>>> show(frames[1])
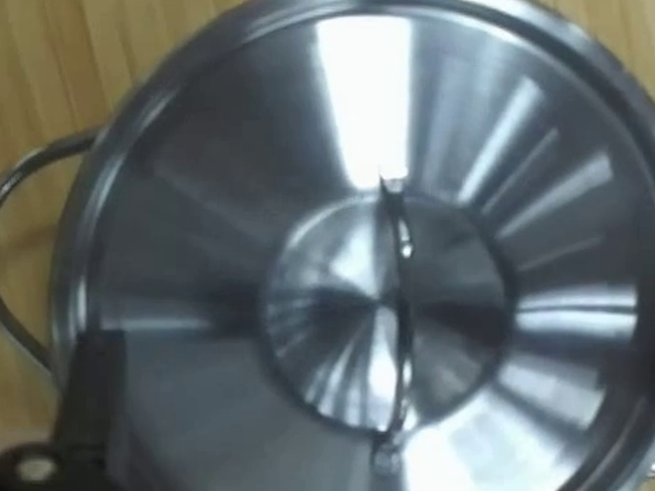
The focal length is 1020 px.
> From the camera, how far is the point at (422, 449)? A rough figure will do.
19 cm from the camera.
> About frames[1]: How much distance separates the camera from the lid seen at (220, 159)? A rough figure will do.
Roughly 18 cm from the viewpoint.
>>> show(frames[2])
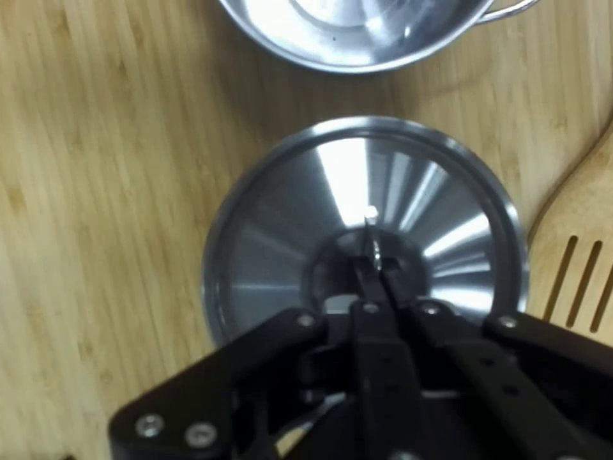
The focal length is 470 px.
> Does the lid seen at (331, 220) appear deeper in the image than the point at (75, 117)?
no
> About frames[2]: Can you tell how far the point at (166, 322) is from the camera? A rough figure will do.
The camera is 26 cm from the point at (166, 322).
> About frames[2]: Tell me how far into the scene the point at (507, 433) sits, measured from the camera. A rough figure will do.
8 cm from the camera.
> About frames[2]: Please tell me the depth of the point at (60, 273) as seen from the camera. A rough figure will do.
Around 26 cm.
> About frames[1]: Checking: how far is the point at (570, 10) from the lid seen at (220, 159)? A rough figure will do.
About 11 cm apart.
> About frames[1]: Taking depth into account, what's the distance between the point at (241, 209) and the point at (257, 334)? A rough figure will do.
That's roughly 2 cm.
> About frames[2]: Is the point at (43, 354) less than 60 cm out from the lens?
yes
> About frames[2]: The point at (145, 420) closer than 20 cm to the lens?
yes
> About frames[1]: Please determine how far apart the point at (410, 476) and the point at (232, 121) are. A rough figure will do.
Best guess: 7 cm.
